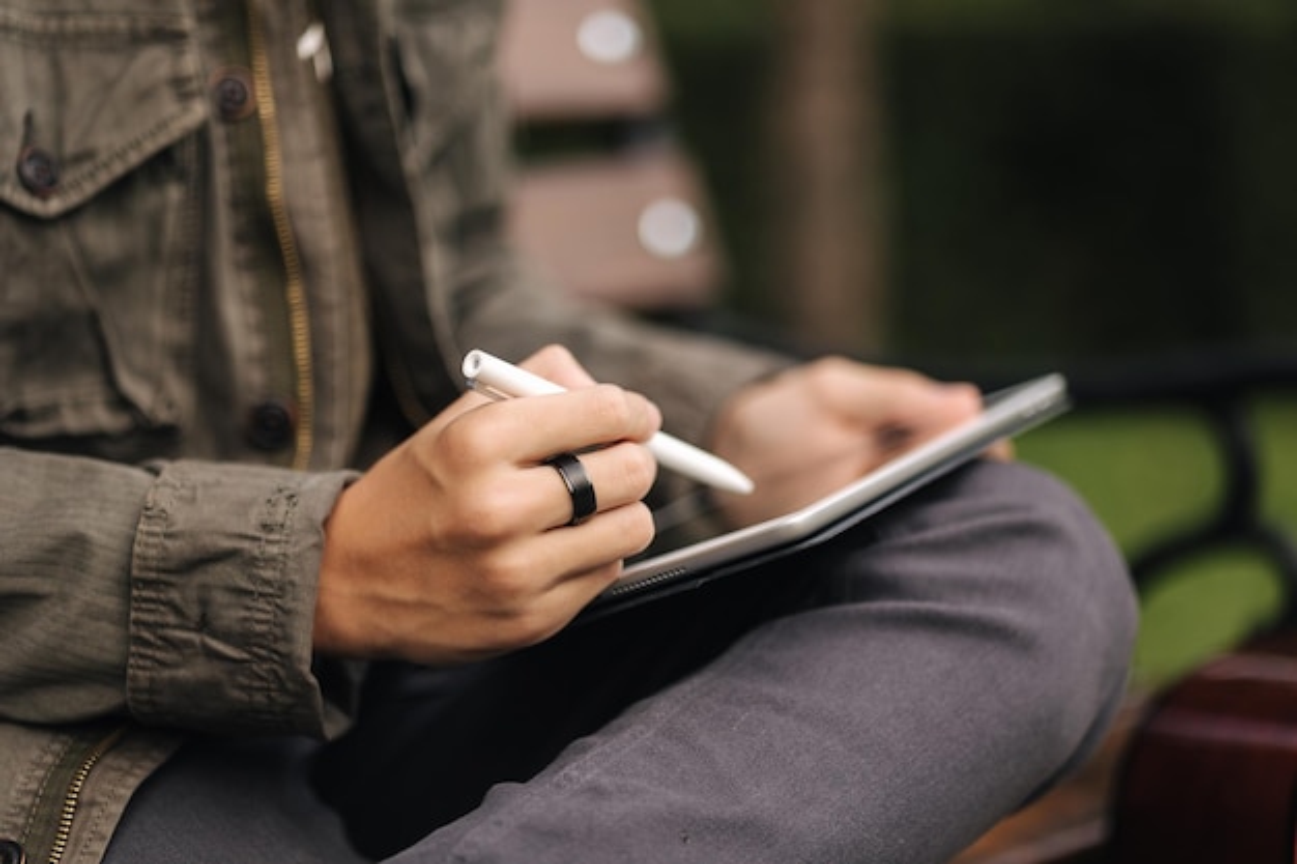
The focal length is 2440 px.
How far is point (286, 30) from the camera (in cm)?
92.0
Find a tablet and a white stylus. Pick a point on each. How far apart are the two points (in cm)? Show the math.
Tablet: pixel (836, 504), depth ~ 78.4 cm
White stylus: pixel (659, 444), depth ~ 83.4 cm
Difference in the image plane ~ 6.0 cm
Depth difference = 83.4 - 78.4 = 5.0 cm
Total distance = sqrt(difference in the image plane**2 + depth difference**2) = sqrt(6.0**2 + 5.0**2) = 7.8 cm
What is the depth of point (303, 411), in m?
0.93
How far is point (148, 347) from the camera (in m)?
0.90
